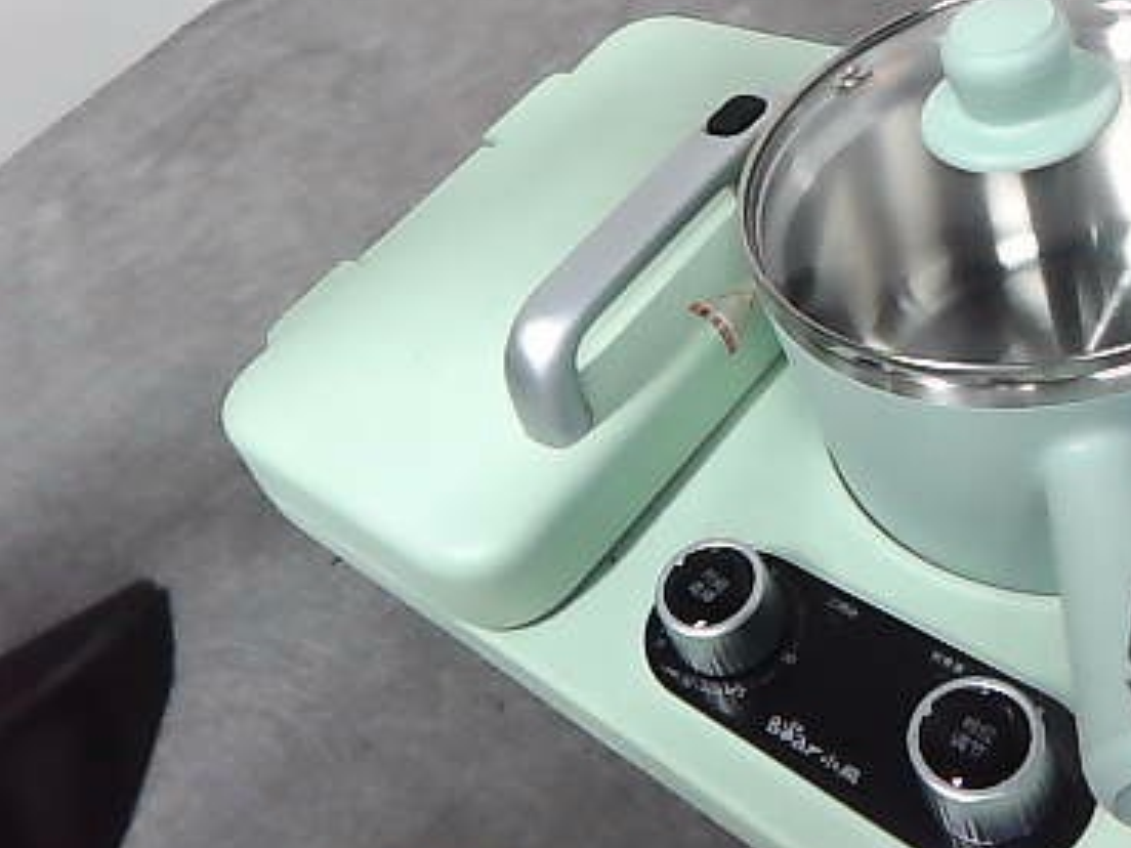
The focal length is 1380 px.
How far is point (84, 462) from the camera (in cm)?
64.3
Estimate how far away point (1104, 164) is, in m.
0.345
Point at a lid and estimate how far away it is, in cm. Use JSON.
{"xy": [1061, 185], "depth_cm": 34.4}
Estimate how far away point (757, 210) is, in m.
0.380
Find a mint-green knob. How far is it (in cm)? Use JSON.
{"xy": [1018, 102], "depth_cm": 33.3}
